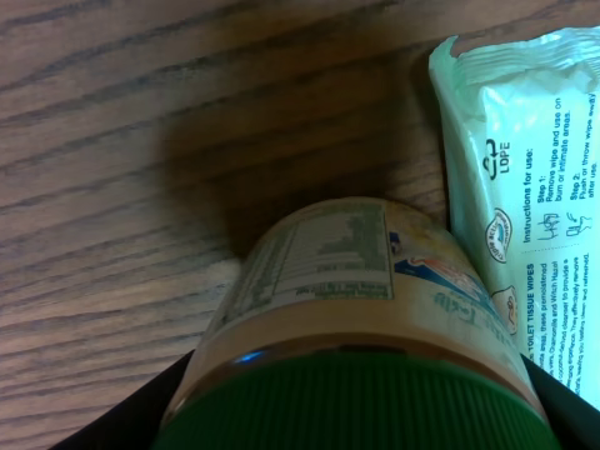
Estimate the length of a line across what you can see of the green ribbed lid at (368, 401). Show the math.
Physical span ≈ 4.8 cm
Edges: (196, 401), (520, 401)
Span in pixels = 520 - 196 = 324 px
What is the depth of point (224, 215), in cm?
10.8
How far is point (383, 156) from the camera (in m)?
0.11
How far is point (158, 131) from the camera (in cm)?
9.7
